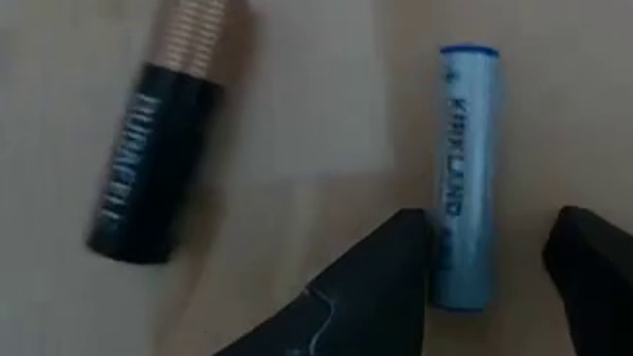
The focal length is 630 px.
What's the distance from my viewpoint to the fatter copper-topped battery at x=162, y=142? I need it in millimetres. Roughly is fine. Say it as you would aloud. -> one hundred three millimetres
Depth-wise, point x=484, y=47 or point x=349, y=325: which comes first? -> point x=349, y=325
Depth estimate for point x=540, y=331, please. I need it in millimetres. Roughly is fine. Say it as you would aloud. -> ninety-eight millimetres
For this image, determine the depth of the slim blue-capped battery at x=464, y=174. I need it in millimetres. Roughly is fine. Say it as you would aloud. -> ninety-three millimetres
please estimate depth for point x=396, y=160
I need it in millimetres. Roughly is fine. Say it as you would aloud. -> one hundred three millimetres
Where along the depth axis is point x=162, y=82, counting from the camera? I need it in millimetres. Roughly is fine. Say it as you would aloud. -> one hundred three millimetres
Tell me if point x=585, y=263 is nearer to the camera than 180 millimetres. -> yep
